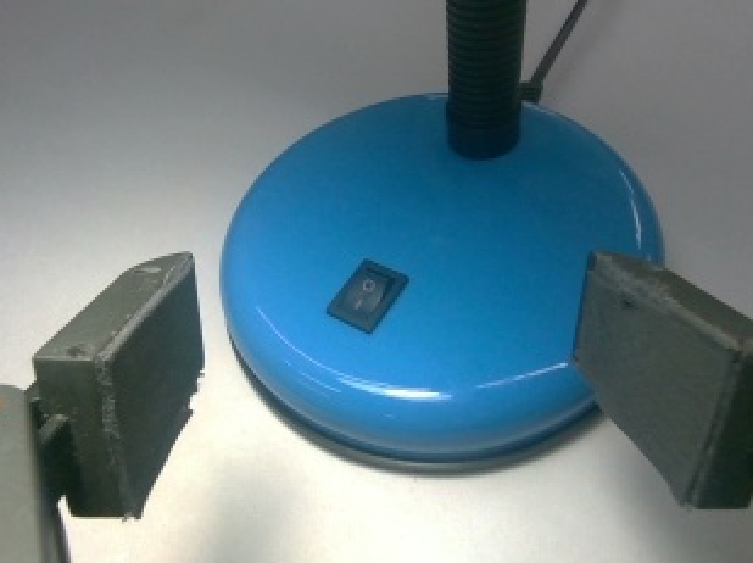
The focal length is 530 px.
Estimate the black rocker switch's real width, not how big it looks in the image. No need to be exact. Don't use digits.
Fourteen millimetres
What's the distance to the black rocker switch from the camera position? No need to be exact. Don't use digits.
One hundred fifty millimetres
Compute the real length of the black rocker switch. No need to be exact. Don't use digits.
Twenty millimetres
